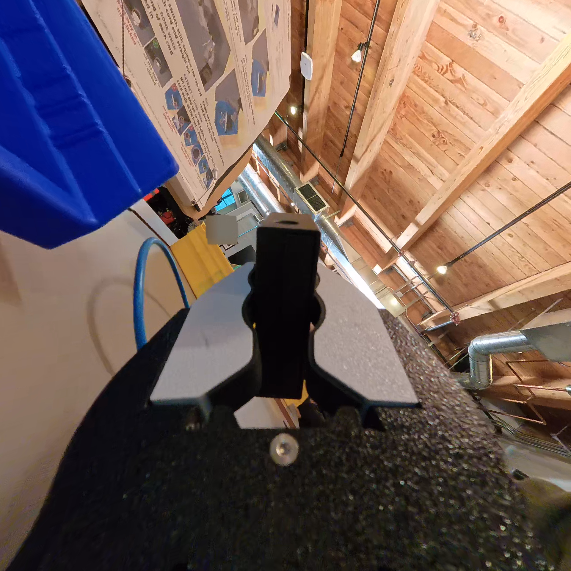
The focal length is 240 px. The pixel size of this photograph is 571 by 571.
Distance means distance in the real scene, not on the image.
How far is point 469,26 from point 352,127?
5.765 ft

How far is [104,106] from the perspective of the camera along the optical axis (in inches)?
5.52

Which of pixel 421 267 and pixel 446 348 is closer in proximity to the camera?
pixel 421 267

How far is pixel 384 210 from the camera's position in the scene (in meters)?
3.960

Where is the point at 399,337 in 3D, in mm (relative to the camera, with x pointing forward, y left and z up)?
(80, -38, -17)

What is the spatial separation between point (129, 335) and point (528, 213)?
10.401ft

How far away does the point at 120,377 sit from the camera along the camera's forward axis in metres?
0.067

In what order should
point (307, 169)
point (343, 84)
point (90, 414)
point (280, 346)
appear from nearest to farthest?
point (90, 414) → point (280, 346) → point (343, 84) → point (307, 169)

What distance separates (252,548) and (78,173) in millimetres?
170

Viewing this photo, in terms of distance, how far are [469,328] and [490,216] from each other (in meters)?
1.900

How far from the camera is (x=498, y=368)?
361.2cm

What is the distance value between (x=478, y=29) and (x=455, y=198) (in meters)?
1.344

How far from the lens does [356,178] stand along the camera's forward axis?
367.1 cm

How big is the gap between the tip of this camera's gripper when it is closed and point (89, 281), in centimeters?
15.9

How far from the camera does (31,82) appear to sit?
138 millimetres

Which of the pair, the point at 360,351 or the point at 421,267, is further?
the point at 421,267

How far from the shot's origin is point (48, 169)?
123 millimetres

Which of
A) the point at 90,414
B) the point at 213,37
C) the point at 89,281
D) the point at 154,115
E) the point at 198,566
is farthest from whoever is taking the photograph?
the point at 213,37

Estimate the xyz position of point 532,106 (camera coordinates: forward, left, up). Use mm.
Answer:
(1645, -1696, 1228)

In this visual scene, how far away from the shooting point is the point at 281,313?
0.100m

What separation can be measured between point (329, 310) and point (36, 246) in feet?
0.629

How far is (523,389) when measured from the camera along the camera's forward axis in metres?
2.747

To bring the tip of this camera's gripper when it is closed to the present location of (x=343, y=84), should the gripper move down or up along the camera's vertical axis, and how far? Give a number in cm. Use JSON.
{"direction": "up", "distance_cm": 279.5}

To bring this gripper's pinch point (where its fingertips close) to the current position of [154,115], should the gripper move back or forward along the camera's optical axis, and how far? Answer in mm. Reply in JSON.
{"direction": "forward", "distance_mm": 169}

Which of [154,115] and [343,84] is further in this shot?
[343,84]

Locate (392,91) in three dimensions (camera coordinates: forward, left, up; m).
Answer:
(2.561, -1.140, 2.071)

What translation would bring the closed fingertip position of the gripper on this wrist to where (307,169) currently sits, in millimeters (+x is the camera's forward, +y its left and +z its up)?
(4643, -437, 2315)
